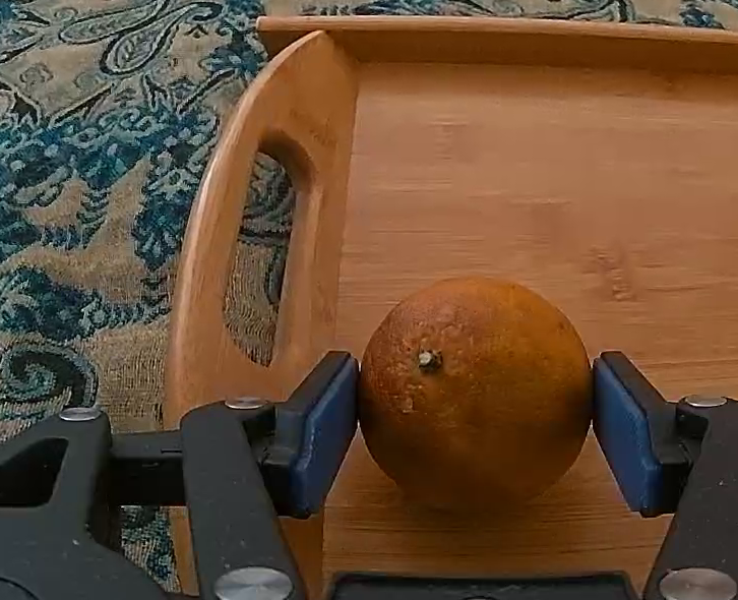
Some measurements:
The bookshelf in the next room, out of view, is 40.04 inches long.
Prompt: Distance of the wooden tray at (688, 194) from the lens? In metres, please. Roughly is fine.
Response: 0.24

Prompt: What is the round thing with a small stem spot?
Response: It is an orange.

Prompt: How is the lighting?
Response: Dim and somewhat uneven

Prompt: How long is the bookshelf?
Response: The bookshelf is 40.04 inches long.

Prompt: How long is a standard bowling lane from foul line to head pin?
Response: It is 60 feet long, or about 18.3 meters.

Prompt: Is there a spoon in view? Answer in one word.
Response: No

